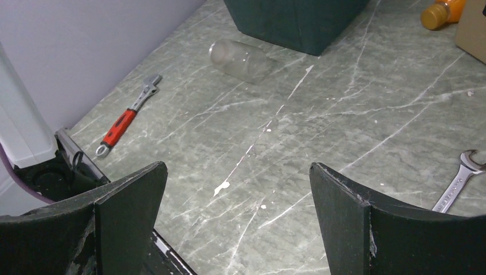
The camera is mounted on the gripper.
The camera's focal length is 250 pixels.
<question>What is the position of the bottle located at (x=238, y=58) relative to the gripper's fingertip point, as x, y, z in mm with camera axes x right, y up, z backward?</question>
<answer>(-12, 177, -357)</answer>
